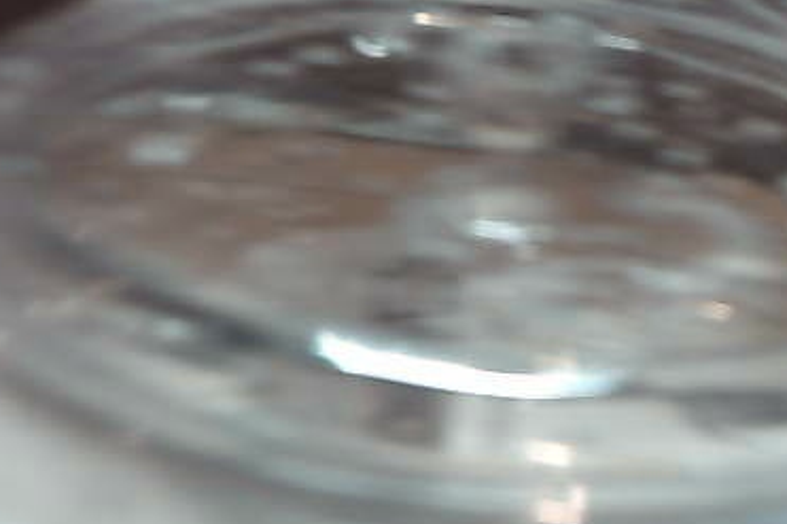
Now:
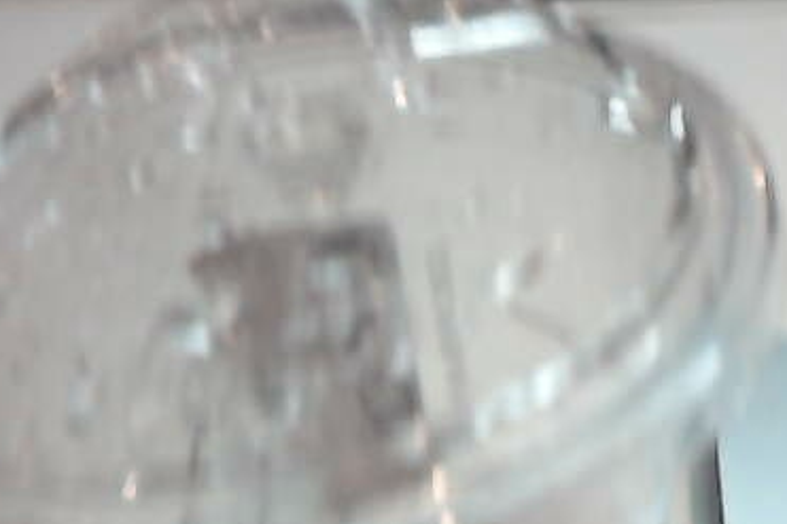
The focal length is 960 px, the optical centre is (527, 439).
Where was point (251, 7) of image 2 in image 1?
out of view
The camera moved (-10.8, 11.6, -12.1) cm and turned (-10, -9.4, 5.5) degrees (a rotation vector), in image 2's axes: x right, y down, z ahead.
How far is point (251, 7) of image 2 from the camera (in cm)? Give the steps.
Same point in image 1: out of view, so can't triangulate
Depth by eye ≈ 41.2 cm
